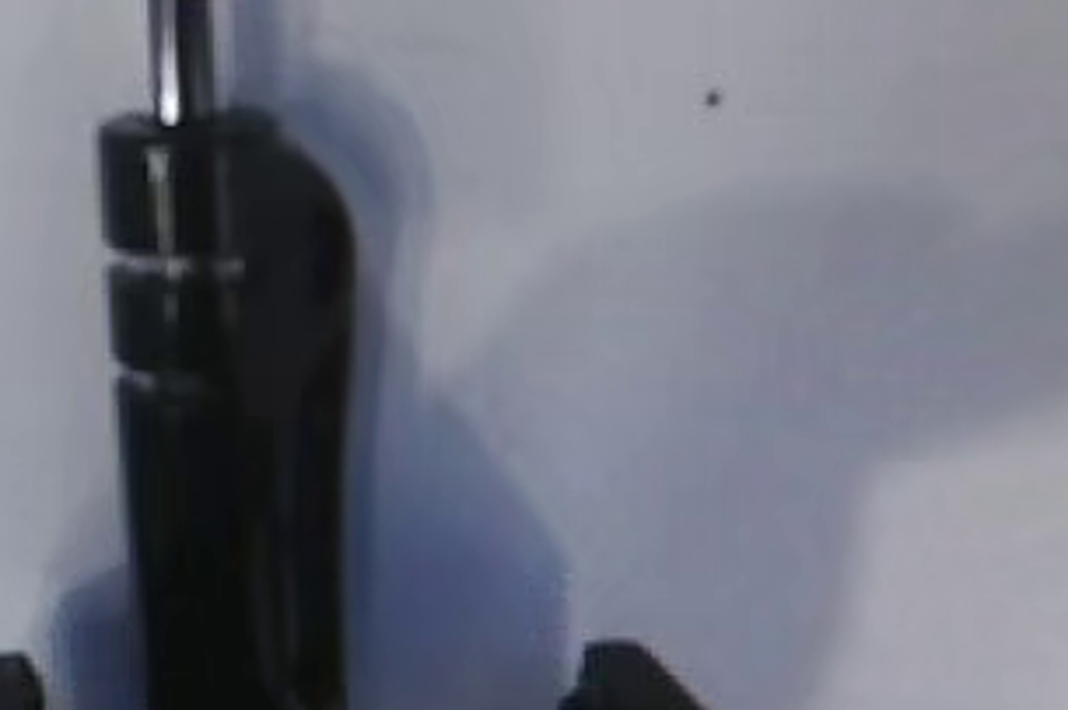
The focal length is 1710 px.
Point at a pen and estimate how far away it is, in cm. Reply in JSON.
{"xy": [225, 229], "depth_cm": 10.6}
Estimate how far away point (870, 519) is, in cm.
12.1
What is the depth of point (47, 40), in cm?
11.1
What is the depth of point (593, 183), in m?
0.114
